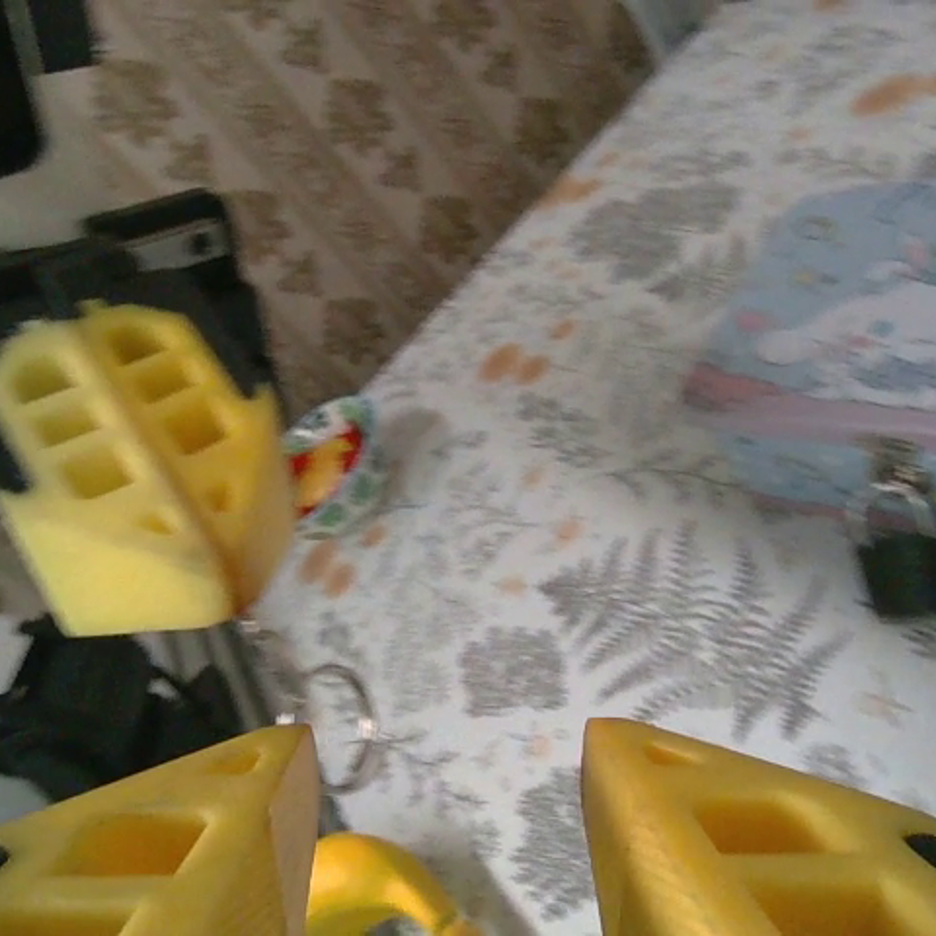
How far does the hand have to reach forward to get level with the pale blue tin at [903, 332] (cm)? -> 19.9 centimeters.
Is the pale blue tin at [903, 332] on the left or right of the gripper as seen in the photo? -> Right for the pale blue tin at [903, 332].
